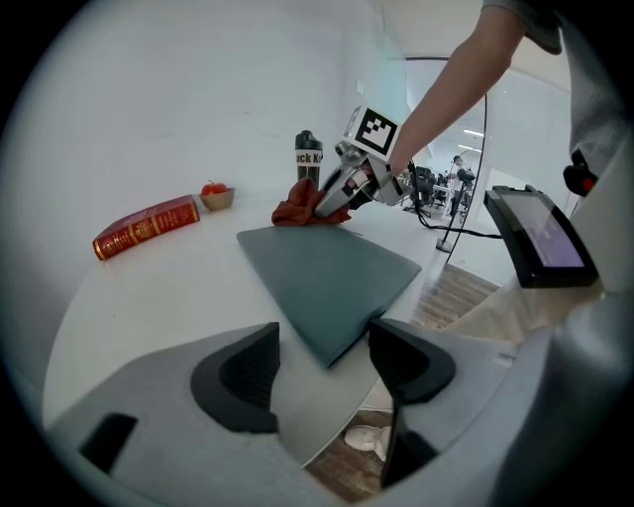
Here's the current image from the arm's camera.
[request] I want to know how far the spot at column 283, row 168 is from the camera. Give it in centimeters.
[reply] Roughly 60.0 cm
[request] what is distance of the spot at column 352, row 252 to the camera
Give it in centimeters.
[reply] Roughly 15.2 cm
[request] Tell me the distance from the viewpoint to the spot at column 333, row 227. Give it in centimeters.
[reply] Roughly 27.4 cm
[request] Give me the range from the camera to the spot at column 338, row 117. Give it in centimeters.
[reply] Roughly 66.3 cm
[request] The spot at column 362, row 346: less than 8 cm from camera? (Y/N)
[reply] N
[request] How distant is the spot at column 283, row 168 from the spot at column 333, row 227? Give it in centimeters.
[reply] Roughly 49.4 cm
